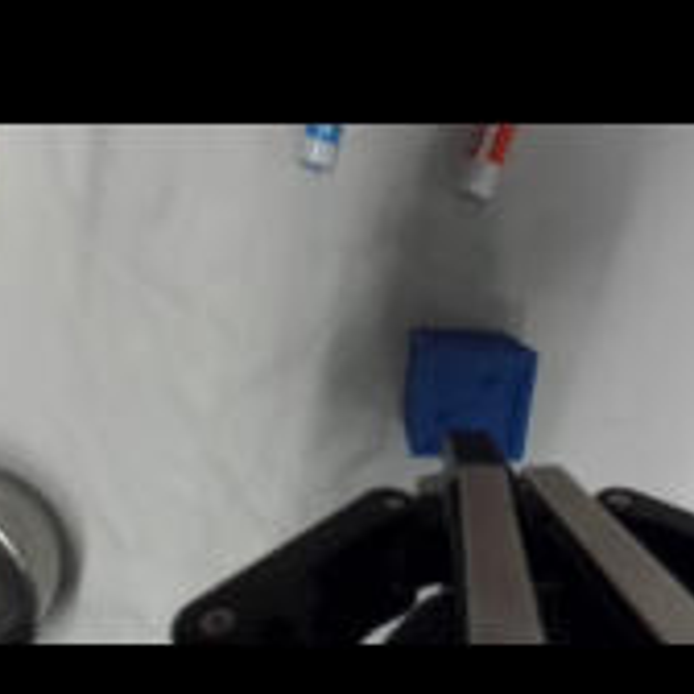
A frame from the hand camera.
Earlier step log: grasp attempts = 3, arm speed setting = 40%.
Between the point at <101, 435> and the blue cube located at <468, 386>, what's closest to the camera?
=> The blue cube located at <468, 386>.
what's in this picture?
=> A wrist camera view of a robot gripper near a blue block on a white cloth-like surface, with a blue-and-white and a red-and-white cylindrical item at the top and part of a round metallic object at the left.
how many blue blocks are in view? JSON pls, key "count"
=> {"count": 1}
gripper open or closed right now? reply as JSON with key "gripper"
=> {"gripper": "closed"}
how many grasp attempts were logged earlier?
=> The log recorded 3 grasp attempts.
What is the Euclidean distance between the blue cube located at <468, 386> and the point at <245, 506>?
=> Approx. 158 mm.
